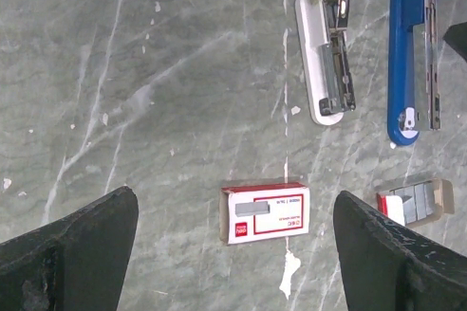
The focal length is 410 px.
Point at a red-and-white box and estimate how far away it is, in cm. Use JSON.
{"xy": [264, 209], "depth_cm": 30.0}
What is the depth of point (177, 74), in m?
0.282
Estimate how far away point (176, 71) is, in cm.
28.1
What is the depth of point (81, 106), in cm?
25.4
